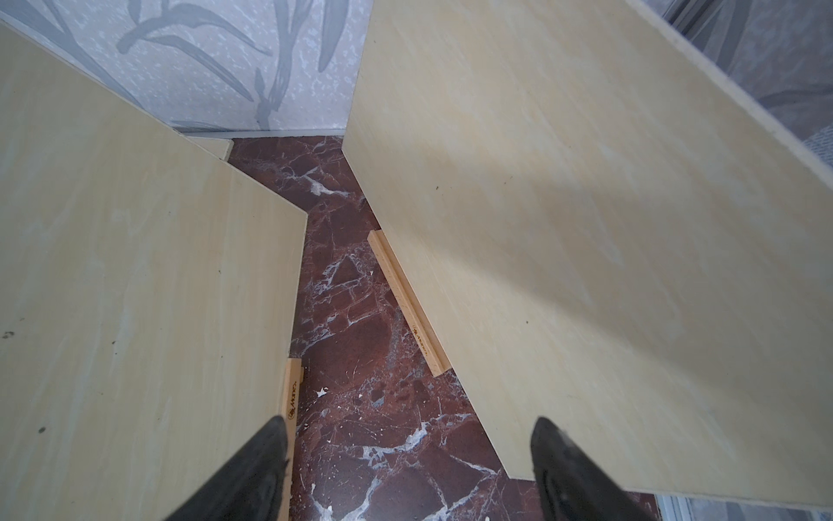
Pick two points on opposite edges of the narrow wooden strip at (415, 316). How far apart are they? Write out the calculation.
Real size ≈ 19.0 cm
Edges: (373, 231), (443, 372)
Size in the image = √((443 − 373)² + (372 − 231)²) = 157 px
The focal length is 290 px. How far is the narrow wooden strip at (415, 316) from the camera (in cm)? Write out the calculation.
Depth = focal length × real size ÷ size in the image = 290 × 19.0 ÷ 157 = 35.1 cm
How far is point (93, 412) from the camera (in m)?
0.179
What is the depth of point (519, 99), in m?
0.201
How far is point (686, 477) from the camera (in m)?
0.175
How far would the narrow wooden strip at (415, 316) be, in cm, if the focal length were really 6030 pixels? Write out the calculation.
Depth = focal length × real size ÷ size in the image = 6030 × 19.0 ÷ 157 = 729.7 cm
